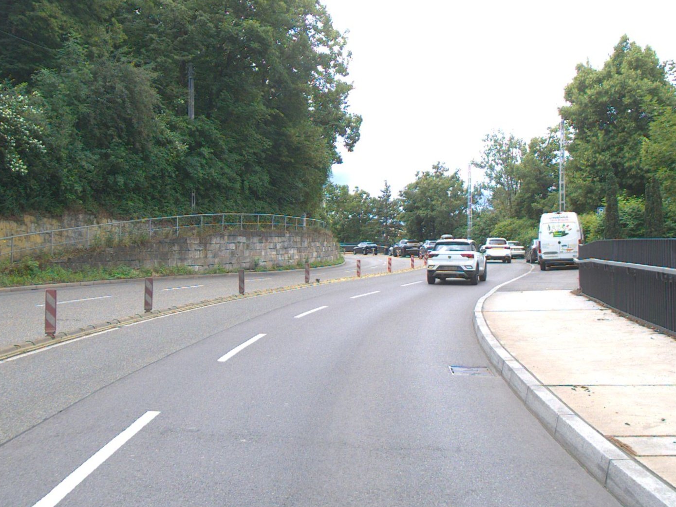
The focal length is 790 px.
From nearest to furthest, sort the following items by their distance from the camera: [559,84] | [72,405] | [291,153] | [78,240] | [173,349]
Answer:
[72,405] < [173,349] < [78,240] < [291,153] < [559,84]

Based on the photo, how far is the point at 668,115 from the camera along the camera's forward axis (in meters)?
16.0

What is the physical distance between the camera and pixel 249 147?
40.9 m

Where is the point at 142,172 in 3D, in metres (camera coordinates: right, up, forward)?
(-7.85, 3.09, 31.25)

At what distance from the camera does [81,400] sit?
7404mm

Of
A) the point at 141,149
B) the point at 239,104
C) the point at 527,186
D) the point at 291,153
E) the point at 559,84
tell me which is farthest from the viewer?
the point at 527,186

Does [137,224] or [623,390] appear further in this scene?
[137,224]

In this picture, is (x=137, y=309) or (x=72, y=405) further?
(x=137, y=309)

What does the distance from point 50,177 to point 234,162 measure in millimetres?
13468

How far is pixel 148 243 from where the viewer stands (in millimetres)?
30289

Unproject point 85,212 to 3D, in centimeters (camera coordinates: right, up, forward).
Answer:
(-951, 149, 2921)

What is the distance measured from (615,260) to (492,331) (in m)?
4.62

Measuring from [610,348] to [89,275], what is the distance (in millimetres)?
19875

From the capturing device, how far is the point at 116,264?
28.1m

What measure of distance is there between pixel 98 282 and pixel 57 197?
13.8 feet

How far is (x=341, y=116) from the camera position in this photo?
5469 cm

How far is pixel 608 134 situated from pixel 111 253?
3726 cm

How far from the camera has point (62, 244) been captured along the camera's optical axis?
2782cm

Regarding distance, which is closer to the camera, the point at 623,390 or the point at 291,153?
the point at 623,390

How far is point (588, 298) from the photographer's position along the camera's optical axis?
18935 mm

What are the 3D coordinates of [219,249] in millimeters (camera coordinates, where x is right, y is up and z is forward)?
(-5356, 175, 35390)

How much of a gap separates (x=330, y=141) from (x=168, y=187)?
21.9m

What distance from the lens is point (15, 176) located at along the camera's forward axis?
2512 centimetres
